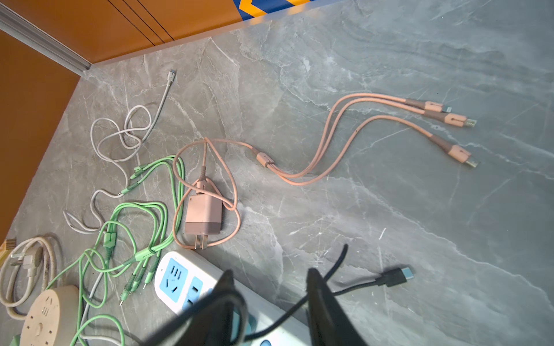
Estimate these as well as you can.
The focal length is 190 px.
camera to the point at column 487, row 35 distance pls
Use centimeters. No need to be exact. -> 19 centimeters
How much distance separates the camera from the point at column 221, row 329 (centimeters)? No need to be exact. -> 6 centimeters
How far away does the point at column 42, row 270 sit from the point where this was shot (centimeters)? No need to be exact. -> 38 centimeters
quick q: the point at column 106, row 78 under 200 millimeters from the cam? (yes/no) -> no
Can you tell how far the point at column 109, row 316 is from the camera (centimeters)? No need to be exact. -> 28 centimeters
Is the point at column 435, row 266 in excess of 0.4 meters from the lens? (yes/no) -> no
